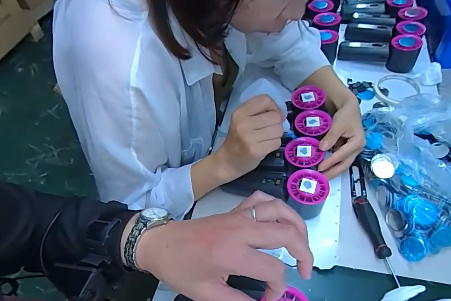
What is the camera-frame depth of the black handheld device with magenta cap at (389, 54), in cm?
60.8
